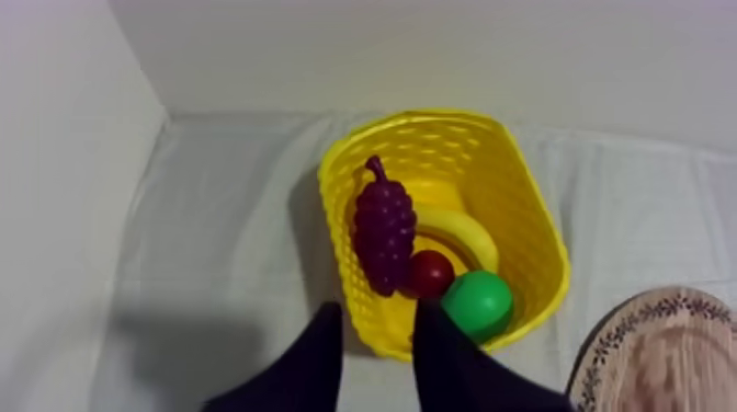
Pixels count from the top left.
Operator: How much is the distance from the spot at pixel 316,297 to the spot at pixel 366,114, in centimetres? Return JSON.
Robot: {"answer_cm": 24.8}
Operator: Measure the spot at pixel 327,144 to the spot at pixel 489,84, straight line. Give it in centimetres. Return JSON.
Robot: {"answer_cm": 21.9}
Operator: Work out how far the spot at pixel 648,205 is from the camera's viewpoint. Give it in centimetres. Return JSON.
Robot: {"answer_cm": 48.1}
Operator: Who's farther from the camera here, the spot at pixel 327,144 or the spot at pixel 544,20? Return JSON.
Robot: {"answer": "spot at pixel 327,144"}
Operator: From where the camera is, is the spot at pixel 316,297 the more distant one compared to the spot at pixel 366,114? Return JSON.
Robot: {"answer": false}
Operator: How far is the spot at pixel 691,344 away from the spot at pixel 648,205, in centimetres? Return JSON.
Robot: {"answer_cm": 19.6}
Operator: Let me know the depth of the spot at pixel 489,84. Give it in centimetres. Return JSON.
Robot: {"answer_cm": 49.5}
Operator: How much distance separates the camera from the spot at pixel 691,344, in centimetres? Return JSON.
Robot: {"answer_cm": 38.4}
